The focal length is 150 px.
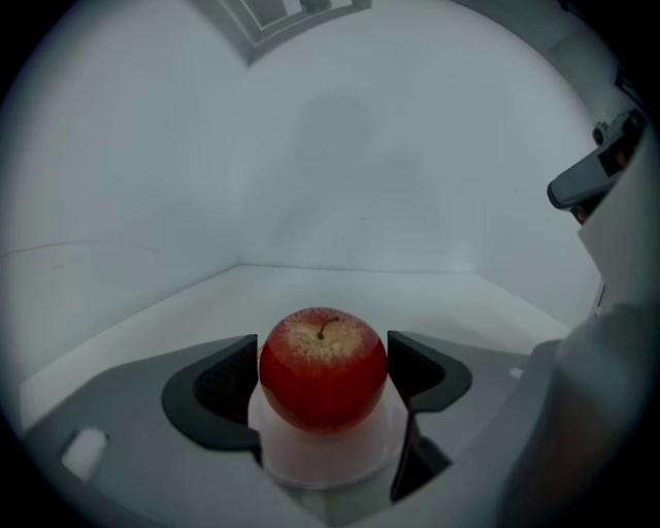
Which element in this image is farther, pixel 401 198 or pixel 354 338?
pixel 401 198

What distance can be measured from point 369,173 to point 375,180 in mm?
27

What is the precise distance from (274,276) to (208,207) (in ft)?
0.863

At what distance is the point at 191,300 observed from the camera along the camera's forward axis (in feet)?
0.823

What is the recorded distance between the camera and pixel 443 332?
199mm

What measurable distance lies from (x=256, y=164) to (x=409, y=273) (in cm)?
57.9

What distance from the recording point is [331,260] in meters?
0.467

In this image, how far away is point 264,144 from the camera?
391 mm

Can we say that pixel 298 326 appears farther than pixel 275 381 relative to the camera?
Yes

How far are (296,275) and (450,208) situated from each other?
507mm

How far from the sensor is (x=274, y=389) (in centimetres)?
7.1

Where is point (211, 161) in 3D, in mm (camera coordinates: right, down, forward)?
(-323, -277, 322)

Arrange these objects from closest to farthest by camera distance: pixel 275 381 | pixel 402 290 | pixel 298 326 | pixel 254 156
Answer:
1. pixel 275 381
2. pixel 298 326
3. pixel 402 290
4. pixel 254 156

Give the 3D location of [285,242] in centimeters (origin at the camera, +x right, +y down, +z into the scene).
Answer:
(-13.6, -5.9, 46.4)

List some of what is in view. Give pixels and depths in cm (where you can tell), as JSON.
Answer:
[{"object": "small white plate", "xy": [319, 460]}, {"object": "apple", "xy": [321, 357], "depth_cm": 7.6}]

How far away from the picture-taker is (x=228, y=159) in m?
0.385

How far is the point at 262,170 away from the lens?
412 mm

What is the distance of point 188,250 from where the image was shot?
0.291m
